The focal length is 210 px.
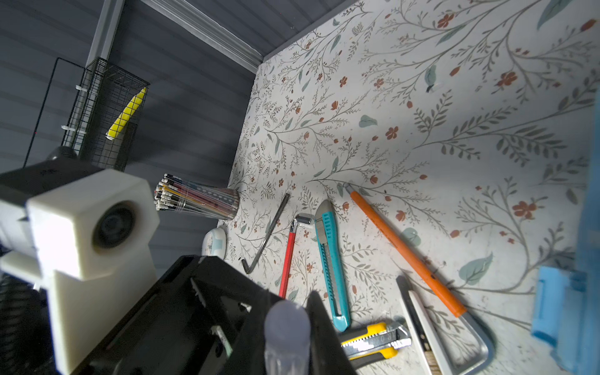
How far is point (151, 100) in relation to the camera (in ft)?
1.859

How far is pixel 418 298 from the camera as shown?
0.208m

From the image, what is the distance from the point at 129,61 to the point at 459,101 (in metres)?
0.695

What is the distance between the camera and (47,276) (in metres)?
0.073

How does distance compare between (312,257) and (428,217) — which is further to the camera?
(312,257)

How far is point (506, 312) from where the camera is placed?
16.5 centimetres

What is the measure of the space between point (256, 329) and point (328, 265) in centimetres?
24.5

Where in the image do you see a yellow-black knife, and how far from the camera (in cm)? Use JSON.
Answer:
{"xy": [373, 339], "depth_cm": 22.8}

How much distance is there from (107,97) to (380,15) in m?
0.610

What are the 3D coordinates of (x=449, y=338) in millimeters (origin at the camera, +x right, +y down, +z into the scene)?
(144, 131, 188)

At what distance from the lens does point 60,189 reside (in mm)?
74

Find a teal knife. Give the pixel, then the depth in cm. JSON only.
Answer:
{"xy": [331, 259], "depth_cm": 29.0}

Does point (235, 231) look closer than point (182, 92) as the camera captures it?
Yes

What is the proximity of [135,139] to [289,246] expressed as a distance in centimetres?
49.1

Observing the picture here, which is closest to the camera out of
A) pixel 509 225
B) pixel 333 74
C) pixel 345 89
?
pixel 509 225

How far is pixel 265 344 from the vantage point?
0.220 feet

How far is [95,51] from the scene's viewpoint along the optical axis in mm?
486

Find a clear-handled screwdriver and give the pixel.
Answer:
(287, 337)

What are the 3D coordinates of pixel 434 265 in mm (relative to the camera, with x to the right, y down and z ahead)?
(144, 77, 207)

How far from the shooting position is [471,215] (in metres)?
0.194
